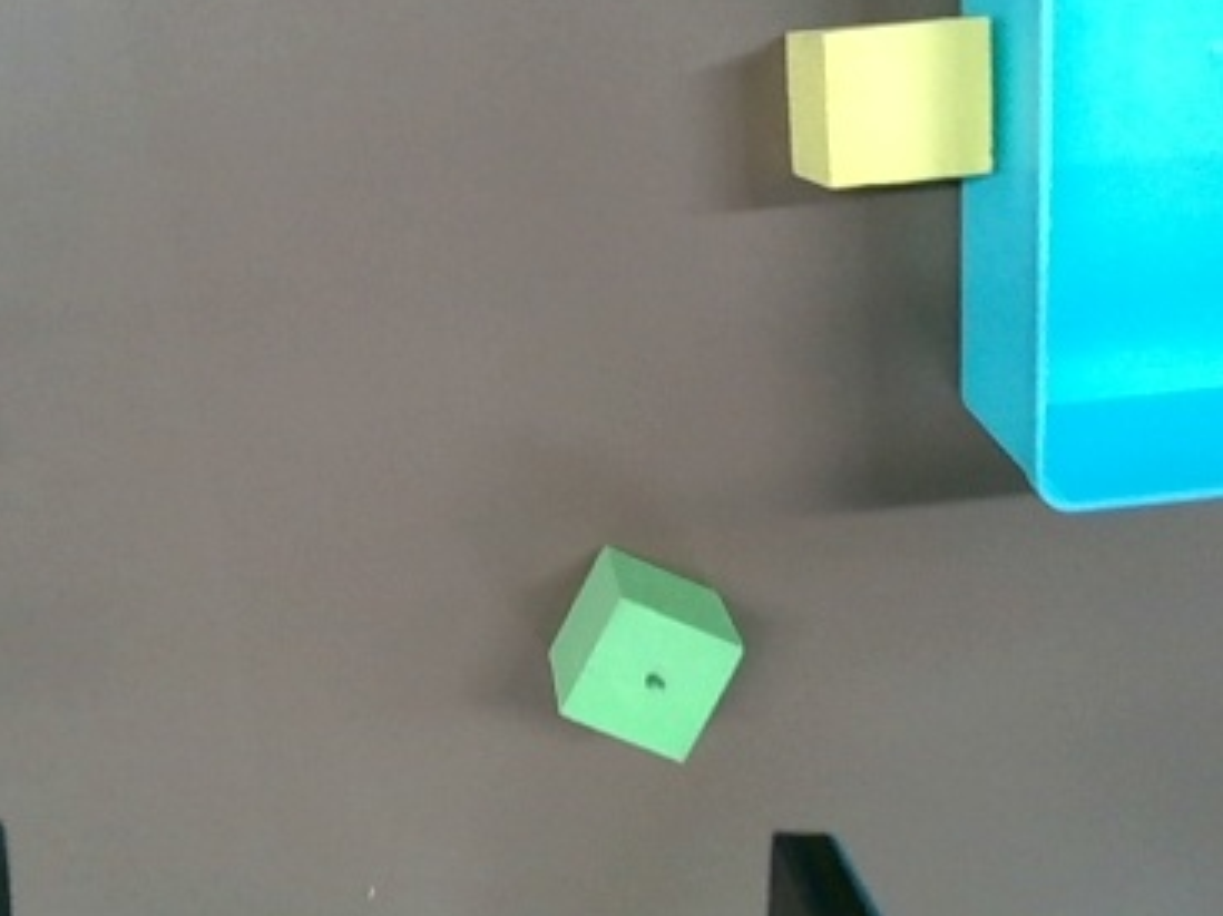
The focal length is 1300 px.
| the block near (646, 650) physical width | 7.6cm. |
